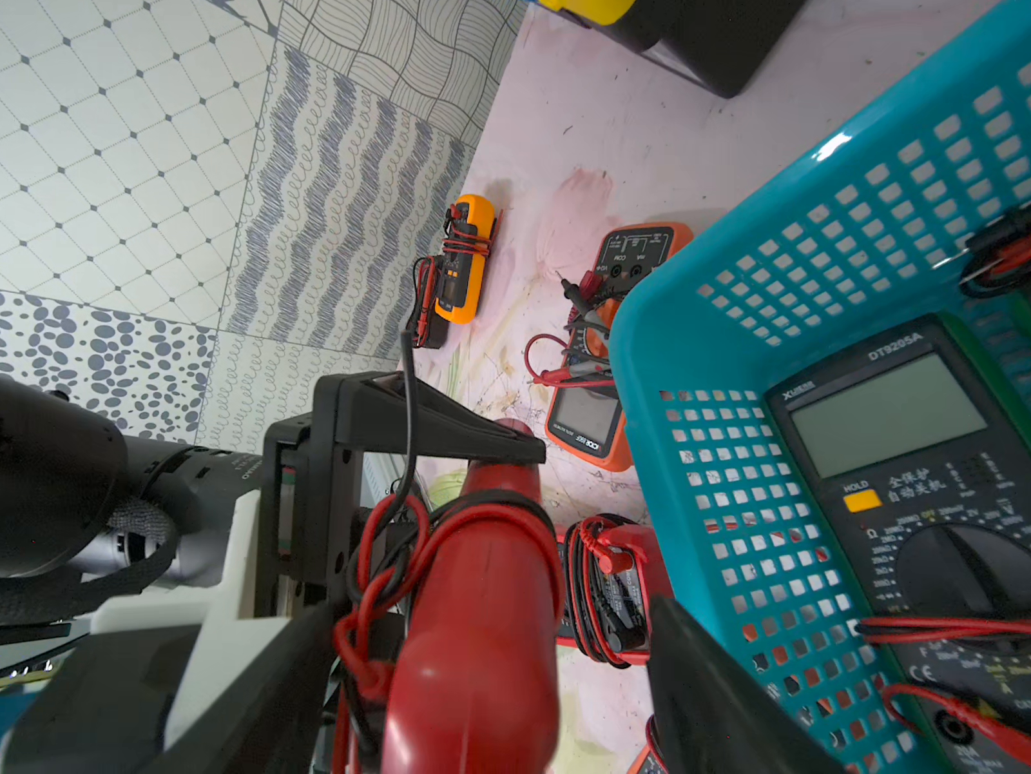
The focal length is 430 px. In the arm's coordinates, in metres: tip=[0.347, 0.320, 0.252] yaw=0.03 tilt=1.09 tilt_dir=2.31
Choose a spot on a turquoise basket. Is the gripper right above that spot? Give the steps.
Turquoise basket: at (830, 259)
Going straight down, the gripper lands at: (789, 564)
Offset right in the image ≈ 0.041 m
Offset up in the image ≈ 0.130 m
Image right, in the arm's axes = (cos(yaw), sin(yaw)) = (cos(0.03), sin(0.03)) = (1.000, 0.030)
Image up, in the arm's axes = (-sin(yaw), cos(yaw)) = (-0.030, 1.000)
Move = offset right · image right + offset up · image up = 0.041 · (1.000, 0.030) + 0.130 · (-0.030, 1.000) = (0.037, 0.131) m
Goal = tip + move = (0.347, 0.320) + (0.037, 0.131) = (0.384, 0.451) m
Length of the move = √(0.037² + 0.131²) = 0.136 m
Lined up (within 0.02 m)? 0.136 ≥ 0.02, so no
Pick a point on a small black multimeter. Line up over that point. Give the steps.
Small black multimeter: at (968, 530)
Going straight down, the gripper lands at: (789, 564)
Offset right in the image ≈ 0.061 m
Offset up in the image ≈ 0.016 m
Image right, in the arm's axes = (cos(yaw), sin(yaw)) = (cos(0.03), sin(0.03)) = (1.000, 0.030)
Image up, in the arm's axes = (-sin(yaw), cos(yaw)) = (-0.030, 1.000)
Move = offset right · image right + offset up · image up = 0.061 · (1.000, 0.030) + 0.016 · (-0.030, 1.000) = (0.061, 0.018) m
Goal = tip + move = (0.347, 0.320) + (0.061, 0.018) = (0.408, 0.338) m
Length of the move = √(0.061² + 0.018²) = 0.064 m
Lined up before moving (within 0.02 m)? 0.064 ≥ 0.02, so no
